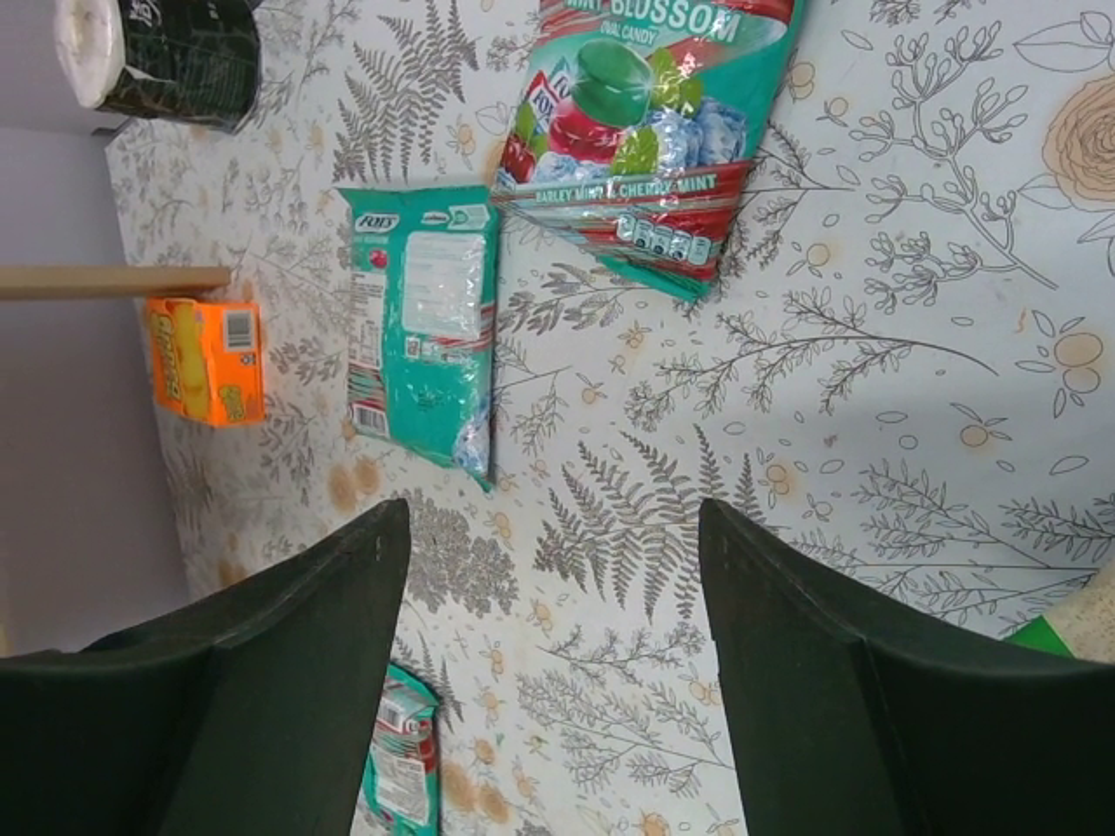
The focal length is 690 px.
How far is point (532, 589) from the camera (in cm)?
41.3
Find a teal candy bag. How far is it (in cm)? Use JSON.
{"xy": [424, 244], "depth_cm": 39.4}
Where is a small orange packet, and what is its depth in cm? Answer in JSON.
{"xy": [206, 356], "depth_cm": 56.2}
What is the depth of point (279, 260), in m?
0.540
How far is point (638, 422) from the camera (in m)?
0.343
